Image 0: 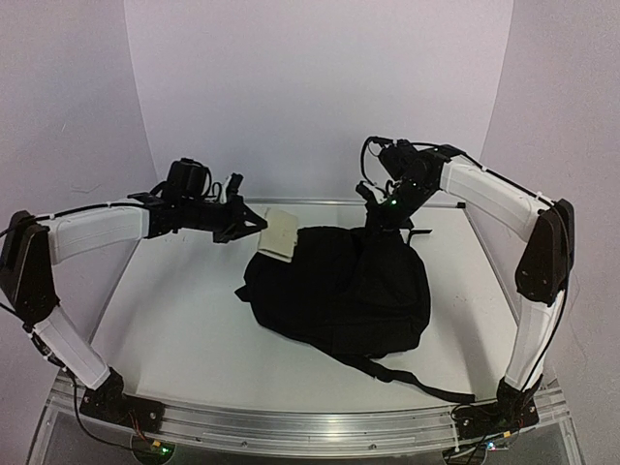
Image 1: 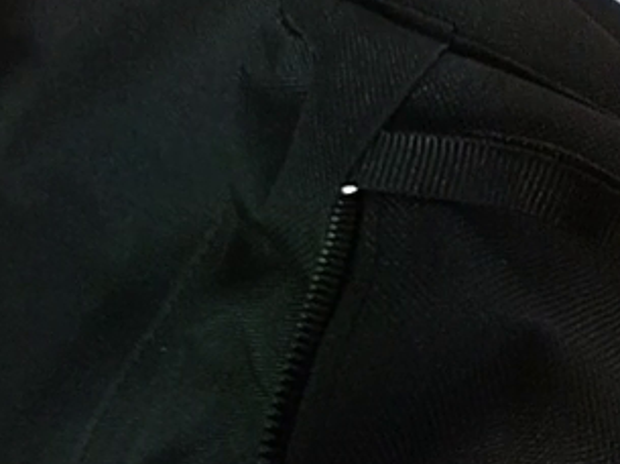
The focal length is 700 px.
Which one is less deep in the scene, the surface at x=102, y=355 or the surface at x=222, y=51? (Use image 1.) The surface at x=222, y=51
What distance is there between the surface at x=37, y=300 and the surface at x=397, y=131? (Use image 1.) Approximately 13.9 cm
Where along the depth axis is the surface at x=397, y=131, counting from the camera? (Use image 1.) Approximately 14.1 cm
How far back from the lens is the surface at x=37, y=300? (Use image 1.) Approximately 21.9 cm
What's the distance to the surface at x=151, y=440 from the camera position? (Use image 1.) Approximately 19.0 cm
